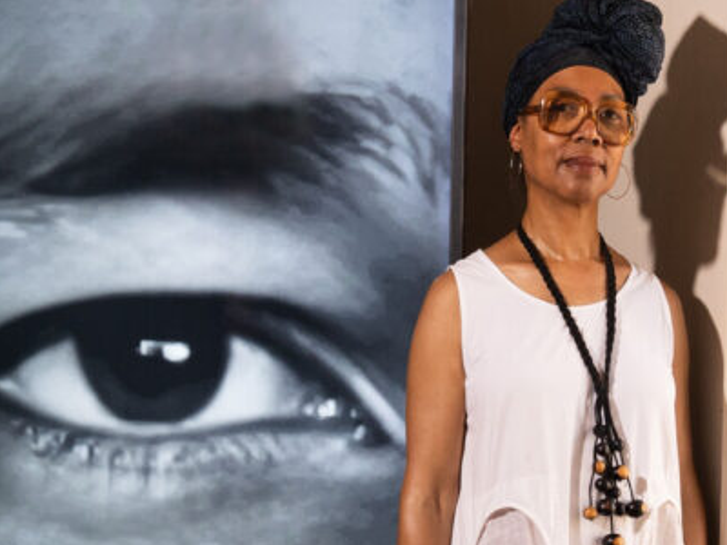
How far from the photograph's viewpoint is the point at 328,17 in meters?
2.16

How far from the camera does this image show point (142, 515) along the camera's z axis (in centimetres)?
220

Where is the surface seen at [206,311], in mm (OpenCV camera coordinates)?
(-257, 66, 2196)

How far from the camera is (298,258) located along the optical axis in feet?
7.10

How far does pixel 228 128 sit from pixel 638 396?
2.73 feet

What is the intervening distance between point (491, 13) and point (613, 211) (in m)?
0.74

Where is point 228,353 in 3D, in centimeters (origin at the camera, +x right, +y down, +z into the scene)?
(-22, 13, 219)

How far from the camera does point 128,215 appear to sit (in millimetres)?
2216

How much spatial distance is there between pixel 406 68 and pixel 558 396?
0.68 metres

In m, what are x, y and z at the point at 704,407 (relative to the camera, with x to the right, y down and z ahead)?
(0.53, 0.21, 2.02)

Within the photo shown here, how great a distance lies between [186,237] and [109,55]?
0.32 metres

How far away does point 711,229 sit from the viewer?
2.02m

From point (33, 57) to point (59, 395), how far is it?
562 mm

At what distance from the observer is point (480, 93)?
2929 millimetres

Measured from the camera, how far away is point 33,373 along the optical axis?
7.40 ft

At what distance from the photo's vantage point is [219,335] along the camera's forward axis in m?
2.19

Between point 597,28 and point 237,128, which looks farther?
point 237,128

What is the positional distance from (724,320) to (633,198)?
0.38 metres

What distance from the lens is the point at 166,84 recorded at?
7.23 ft

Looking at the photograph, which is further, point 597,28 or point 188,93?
point 188,93
